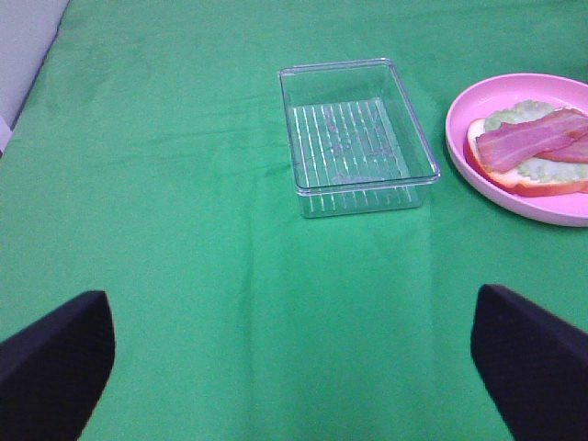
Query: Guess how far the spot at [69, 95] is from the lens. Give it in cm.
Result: 57.7 centimeters.
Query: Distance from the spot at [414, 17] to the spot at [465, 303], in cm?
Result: 45.9 centimeters.
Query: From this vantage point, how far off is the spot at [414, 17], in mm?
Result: 673 millimeters.
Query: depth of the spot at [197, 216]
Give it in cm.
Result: 45.0 centimeters.
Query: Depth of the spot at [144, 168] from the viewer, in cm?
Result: 49.4 centimeters.
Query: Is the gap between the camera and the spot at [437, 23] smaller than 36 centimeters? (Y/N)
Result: N.
